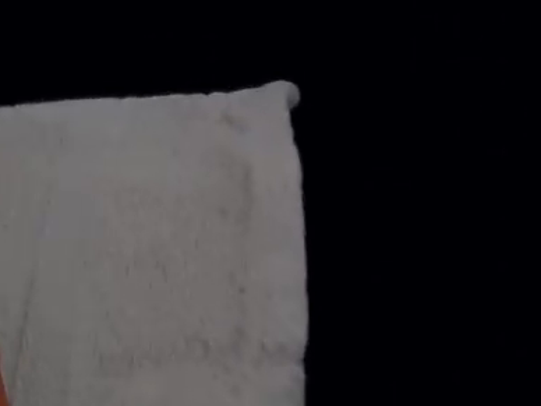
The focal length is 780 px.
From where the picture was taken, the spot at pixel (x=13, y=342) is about 21.2 centimeters away.
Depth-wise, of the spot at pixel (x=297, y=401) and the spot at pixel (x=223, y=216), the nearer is the spot at pixel (x=297, y=401).
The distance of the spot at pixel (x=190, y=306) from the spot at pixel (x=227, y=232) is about 2.4 centimeters.
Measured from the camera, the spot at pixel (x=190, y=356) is 20.2 centimeters away.
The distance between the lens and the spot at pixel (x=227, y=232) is 21.9 centimeters.
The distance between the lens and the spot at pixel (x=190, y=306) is 21.0 centimeters.
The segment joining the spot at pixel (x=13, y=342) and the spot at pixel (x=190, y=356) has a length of 5.5 centimeters.
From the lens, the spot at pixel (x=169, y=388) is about 19.8 centimeters away.
